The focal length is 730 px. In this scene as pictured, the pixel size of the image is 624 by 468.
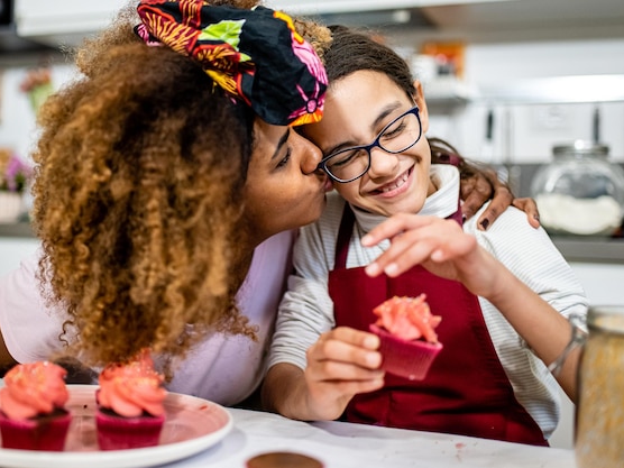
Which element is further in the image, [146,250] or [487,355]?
[487,355]

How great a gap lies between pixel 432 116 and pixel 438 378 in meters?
1.65

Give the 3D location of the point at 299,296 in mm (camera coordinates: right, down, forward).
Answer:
(-22, 110, 1266)

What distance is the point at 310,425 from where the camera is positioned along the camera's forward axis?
0.95 metres

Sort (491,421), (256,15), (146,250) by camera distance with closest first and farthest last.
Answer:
(146,250) → (256,15) → (491,421)

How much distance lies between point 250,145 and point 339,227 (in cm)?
39

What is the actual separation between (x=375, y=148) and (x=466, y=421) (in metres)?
0.46

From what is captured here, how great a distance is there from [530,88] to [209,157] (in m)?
1.95

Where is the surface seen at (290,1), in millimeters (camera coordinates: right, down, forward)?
(-76, -804, 2514)

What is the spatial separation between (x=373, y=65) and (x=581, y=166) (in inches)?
44.4

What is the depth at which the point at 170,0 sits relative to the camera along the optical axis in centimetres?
97

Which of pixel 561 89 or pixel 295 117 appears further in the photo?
pixel 561 89

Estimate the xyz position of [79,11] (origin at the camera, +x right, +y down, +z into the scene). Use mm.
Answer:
(-887, -846, 2770)

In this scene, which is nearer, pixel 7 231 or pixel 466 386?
pixel 466 386

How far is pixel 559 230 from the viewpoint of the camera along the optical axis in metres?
2.04

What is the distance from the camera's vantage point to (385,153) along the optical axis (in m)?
1.16

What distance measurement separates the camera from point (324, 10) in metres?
2.43

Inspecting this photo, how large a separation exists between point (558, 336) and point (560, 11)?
1728 mm

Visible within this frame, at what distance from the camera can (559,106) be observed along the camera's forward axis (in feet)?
8.20

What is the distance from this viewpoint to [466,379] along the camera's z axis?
1155 millimetres

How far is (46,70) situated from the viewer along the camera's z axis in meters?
3.21

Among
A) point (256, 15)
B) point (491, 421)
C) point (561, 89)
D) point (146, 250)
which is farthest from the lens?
point (561, 89)

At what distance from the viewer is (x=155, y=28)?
0.98m
